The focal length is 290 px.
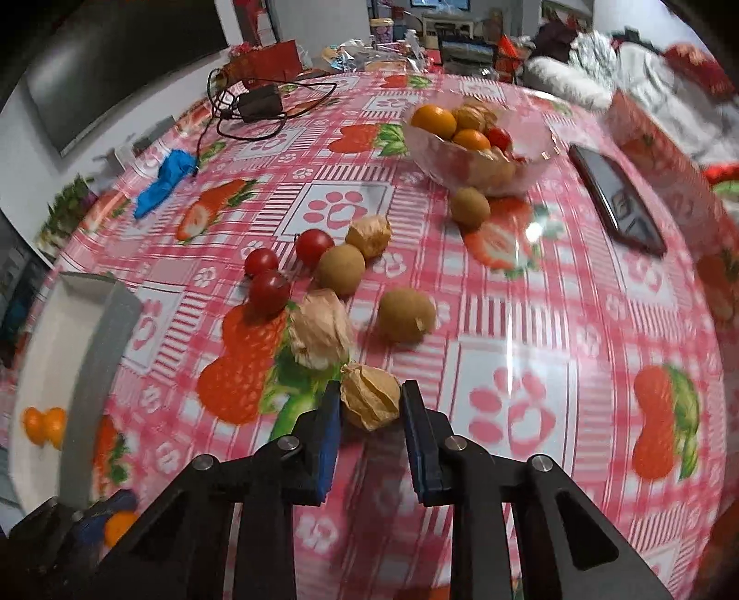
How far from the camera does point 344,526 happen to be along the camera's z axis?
0.100 meters

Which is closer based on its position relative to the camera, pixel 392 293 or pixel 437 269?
pixel 392 293

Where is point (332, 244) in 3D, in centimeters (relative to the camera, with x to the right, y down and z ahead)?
(-2.3, -4.1, 16.1)

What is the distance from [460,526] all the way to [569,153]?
36.0cm

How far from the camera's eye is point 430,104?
0.192 meters

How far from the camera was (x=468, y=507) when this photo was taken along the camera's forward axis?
0.170 feet

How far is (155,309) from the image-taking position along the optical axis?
172 mm

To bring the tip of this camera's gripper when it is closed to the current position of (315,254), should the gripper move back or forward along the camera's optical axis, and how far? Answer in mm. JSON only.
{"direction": "forward", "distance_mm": 28}

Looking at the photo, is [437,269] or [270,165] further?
[270,165]

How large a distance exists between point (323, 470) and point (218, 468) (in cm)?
3.1

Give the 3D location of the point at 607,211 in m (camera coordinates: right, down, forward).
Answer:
(0.199, -0.088, 0.168)

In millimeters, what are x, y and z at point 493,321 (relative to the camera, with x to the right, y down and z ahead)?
(64, 3, 142)

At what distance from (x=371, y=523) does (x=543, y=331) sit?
0.426ft

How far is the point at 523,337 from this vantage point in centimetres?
13.5

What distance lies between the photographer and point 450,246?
170 millimetres

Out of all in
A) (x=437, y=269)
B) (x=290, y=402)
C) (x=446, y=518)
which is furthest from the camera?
(x=437, y=269)

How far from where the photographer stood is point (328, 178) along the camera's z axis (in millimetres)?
221

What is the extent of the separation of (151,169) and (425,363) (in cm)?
48.7

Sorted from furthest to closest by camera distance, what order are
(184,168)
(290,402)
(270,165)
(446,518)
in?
(184,168) → (270,165) → (290,402) → (446,518)

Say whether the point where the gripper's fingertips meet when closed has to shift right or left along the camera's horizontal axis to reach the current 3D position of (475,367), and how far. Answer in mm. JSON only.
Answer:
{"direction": "right", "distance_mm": 49}

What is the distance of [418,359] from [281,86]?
2.009 feet

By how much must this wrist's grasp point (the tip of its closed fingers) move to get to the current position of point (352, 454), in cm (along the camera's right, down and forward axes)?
(-1.0, 2.6, -1.2)

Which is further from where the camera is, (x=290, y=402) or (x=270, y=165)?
(x=270, y=165)

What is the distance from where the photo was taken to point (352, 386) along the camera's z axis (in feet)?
0.365

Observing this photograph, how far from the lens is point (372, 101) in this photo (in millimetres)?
316

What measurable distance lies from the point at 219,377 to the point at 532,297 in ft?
0.606

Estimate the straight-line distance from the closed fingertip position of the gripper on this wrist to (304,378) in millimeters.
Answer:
37
